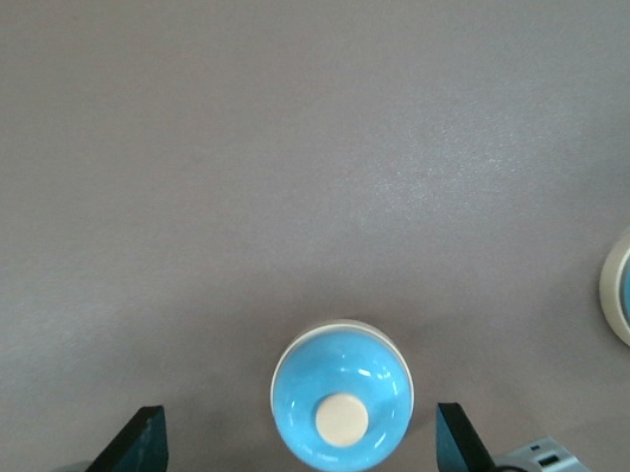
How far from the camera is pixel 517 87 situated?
21.0 cm

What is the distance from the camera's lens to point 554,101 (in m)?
0.209

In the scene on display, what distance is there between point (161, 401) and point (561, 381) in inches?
7.39

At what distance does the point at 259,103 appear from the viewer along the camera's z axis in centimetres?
21.9

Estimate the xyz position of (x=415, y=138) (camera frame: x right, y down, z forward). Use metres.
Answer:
(0.047, -0.046, 0.213)

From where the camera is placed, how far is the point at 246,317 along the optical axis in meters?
0.217

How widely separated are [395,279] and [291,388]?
69 mm

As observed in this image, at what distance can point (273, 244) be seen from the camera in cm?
21.7

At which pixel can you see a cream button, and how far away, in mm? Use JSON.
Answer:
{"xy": [341, 416], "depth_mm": 173}

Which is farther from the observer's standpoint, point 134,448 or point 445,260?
point 445,260

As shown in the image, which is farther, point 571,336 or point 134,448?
point 571,336

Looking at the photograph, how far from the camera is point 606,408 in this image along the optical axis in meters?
0.203

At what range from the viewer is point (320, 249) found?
216mm

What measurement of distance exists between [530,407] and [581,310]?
5.1cm

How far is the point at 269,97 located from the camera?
0.719 feet

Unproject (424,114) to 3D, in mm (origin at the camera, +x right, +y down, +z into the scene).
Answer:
(51, -57, 213)

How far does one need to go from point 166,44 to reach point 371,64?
9.9 cm
